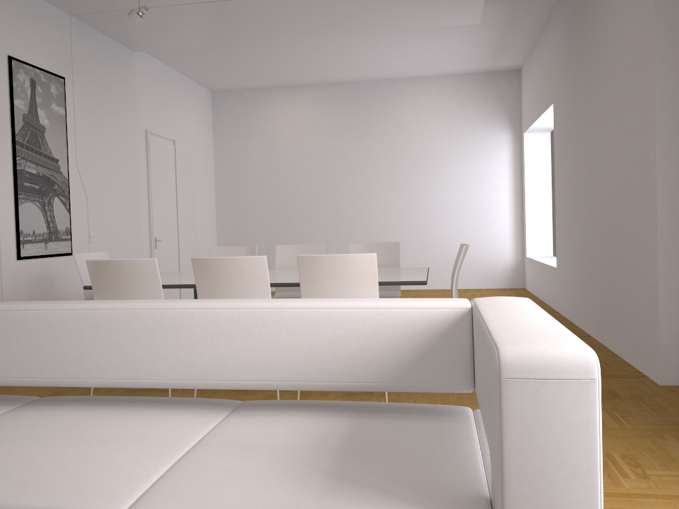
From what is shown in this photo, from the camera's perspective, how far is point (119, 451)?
4.94 feet

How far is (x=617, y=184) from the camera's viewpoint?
15.0 feet

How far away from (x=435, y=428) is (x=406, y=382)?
152 millimetres

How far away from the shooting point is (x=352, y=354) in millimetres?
1741

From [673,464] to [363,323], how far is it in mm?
1777

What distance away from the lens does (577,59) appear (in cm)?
569

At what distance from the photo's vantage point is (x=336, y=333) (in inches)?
69.2

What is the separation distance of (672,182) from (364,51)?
526 cm

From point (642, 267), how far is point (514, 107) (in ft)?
19.4

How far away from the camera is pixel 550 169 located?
9140 millimetres

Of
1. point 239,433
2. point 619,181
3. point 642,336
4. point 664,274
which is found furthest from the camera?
point 619,181

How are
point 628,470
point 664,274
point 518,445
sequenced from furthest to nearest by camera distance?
1. point 664,274
2. point 628,470
3. point 518,445

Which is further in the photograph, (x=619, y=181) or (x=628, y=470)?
(x=619, y=181)

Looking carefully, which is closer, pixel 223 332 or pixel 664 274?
pixel 223 332

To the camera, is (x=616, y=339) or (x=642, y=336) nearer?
(x=642, y=336)

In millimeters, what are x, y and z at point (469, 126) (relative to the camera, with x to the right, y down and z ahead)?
(2113, -1871, 9536)

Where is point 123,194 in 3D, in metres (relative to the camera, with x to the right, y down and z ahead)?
(-2.55, -0.56, 6.94)

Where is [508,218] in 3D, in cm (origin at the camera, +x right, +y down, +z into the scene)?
(273, -38, 948)

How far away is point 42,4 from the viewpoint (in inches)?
219

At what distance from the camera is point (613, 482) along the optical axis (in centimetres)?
242

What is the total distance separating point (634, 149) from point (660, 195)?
0.53m

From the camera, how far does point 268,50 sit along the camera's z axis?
795 centimetres

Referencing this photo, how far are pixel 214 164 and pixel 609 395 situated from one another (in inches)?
316
